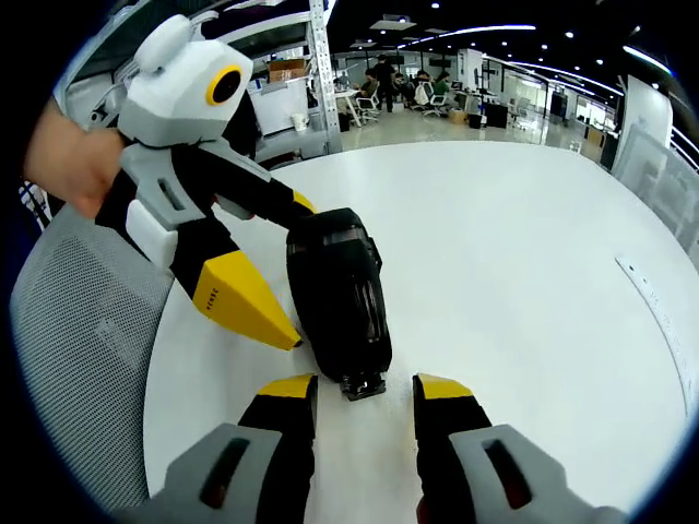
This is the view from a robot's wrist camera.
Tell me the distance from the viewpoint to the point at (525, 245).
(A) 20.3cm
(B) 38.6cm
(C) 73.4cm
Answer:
A
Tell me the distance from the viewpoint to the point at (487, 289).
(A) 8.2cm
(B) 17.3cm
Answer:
B
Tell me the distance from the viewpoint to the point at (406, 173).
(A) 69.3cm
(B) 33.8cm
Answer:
B
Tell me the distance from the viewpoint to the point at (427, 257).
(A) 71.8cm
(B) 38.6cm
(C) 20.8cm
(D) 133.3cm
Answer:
C
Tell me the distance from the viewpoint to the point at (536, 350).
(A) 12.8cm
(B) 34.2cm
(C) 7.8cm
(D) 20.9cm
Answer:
A
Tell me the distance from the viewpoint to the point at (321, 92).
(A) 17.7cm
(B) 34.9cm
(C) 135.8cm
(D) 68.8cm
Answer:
D
